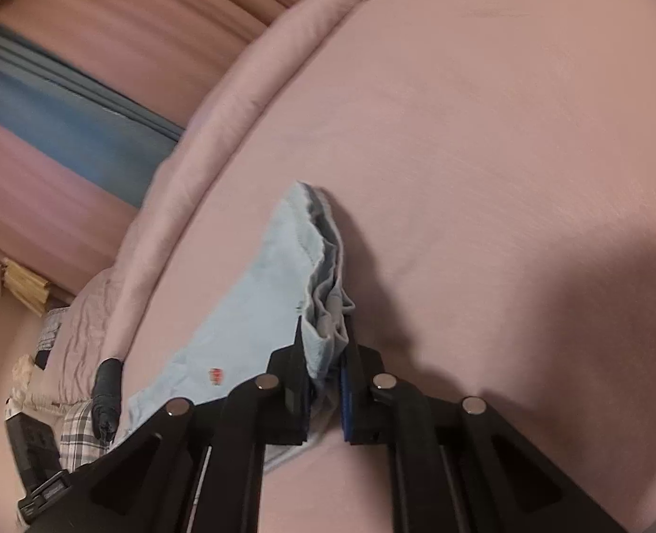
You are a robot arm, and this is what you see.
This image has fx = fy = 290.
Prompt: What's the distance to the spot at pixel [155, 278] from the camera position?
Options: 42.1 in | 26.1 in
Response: 26.1 in

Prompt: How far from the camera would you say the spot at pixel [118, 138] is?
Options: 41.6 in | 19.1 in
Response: 41.6 in

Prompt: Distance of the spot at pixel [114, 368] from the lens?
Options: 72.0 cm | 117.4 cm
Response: 72.0 cm

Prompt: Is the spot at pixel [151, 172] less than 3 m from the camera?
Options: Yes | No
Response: Yes

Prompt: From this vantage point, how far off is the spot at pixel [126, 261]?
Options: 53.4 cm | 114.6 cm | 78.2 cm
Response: 114.6 cm

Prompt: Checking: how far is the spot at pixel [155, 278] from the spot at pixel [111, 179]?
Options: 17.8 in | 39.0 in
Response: 39.0 in

